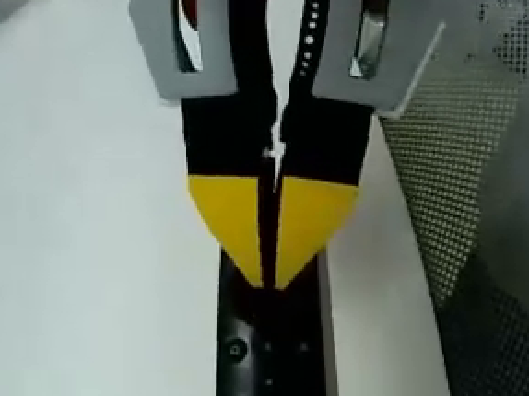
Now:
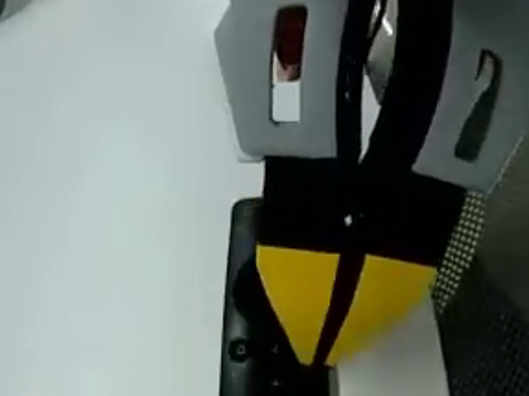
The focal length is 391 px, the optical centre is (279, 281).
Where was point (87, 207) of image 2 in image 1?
[81, 212]
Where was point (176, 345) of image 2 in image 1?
[172, 349]
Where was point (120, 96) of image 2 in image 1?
[111, 100]
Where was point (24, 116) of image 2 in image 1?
[17, 123]
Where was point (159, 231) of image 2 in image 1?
[153, 234]
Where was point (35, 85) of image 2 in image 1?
[27, 91]
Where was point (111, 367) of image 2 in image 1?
[109, 373]
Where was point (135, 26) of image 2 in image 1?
[125, 28]
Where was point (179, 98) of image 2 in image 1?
hidden
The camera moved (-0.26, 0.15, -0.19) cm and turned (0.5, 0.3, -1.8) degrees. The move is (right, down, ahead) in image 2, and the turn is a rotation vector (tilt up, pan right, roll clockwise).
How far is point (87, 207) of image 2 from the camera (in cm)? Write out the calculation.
Same point in image 1: (81, 212)
Lens distortion: too large to triangulate
Depth by eye ≈ 18.6 cm
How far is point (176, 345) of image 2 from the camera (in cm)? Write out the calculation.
Same point in image 1: (172, 349)
Lens distortion: small
Without the rotation = (172, 349) rotated by (-0.5, -0.3, 1.8) degrees = (167, 349)
Disparity in x = 167 - 176 = -9 px, too small to triangulate
Depth by eye ≈ 15.5 cm
